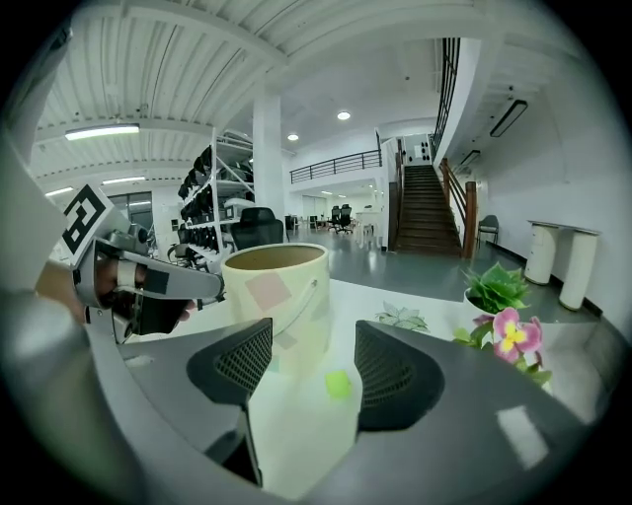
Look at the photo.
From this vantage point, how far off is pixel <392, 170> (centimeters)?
264.3cm
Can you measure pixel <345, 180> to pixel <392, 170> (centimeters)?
295.2cm
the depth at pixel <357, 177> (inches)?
201.4in
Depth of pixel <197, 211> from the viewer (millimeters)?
1590mm
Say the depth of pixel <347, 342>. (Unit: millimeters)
260mm
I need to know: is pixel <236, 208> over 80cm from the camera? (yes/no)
Yes
